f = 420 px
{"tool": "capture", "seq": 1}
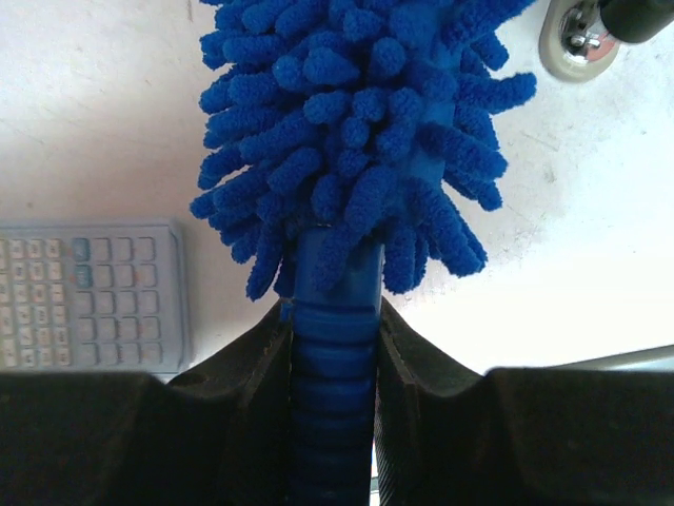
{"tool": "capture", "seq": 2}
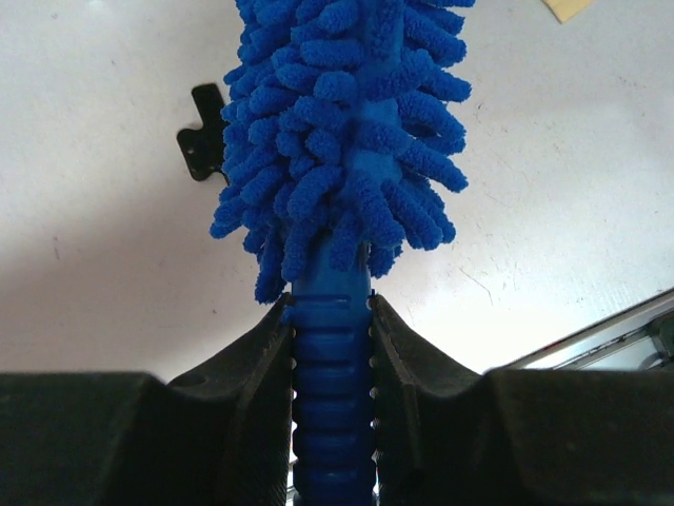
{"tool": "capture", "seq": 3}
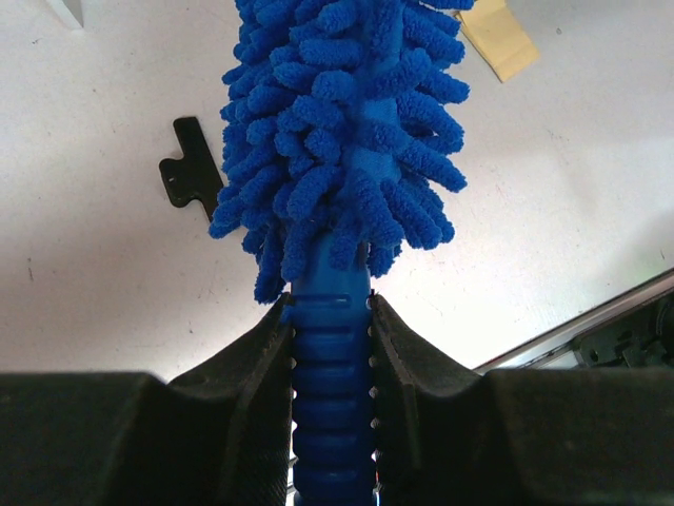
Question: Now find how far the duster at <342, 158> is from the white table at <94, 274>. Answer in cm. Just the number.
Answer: 28.7

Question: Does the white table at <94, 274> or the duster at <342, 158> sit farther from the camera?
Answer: white table

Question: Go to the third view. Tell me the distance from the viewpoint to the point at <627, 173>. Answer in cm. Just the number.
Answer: 39.0

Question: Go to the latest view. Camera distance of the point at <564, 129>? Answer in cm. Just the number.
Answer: 38.7

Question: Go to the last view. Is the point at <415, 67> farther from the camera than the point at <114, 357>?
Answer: no

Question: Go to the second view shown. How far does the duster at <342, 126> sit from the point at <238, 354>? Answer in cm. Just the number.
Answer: 6.6

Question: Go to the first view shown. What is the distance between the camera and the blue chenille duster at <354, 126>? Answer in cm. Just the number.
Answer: 10.3

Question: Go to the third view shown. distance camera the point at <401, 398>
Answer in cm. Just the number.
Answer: 7.2

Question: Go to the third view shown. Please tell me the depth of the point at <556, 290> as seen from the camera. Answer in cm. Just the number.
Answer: 36.8

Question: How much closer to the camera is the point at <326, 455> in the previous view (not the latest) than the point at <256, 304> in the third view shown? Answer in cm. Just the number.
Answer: 22.2

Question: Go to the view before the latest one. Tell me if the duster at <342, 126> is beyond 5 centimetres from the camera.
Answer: yes

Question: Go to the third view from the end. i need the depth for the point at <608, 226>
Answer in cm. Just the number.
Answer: 21.6

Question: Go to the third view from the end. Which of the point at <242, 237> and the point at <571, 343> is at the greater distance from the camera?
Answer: point at <571, 343>

